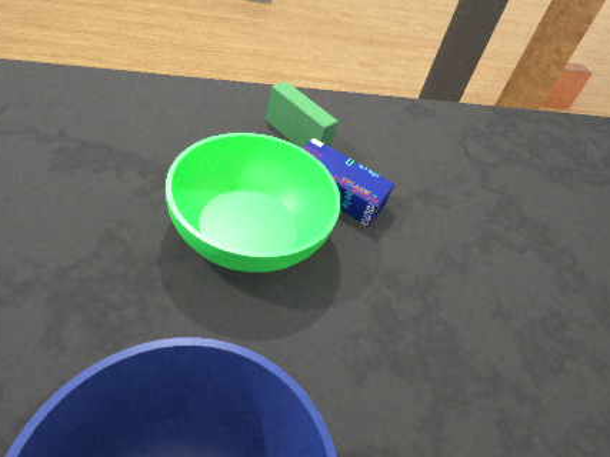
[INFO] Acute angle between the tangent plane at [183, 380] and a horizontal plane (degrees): 88°
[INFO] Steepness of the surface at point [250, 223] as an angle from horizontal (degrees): 0°
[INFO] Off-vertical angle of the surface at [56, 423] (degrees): 1°
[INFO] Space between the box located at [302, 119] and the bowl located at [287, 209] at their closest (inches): 1.7 inches
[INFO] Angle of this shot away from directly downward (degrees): 43°
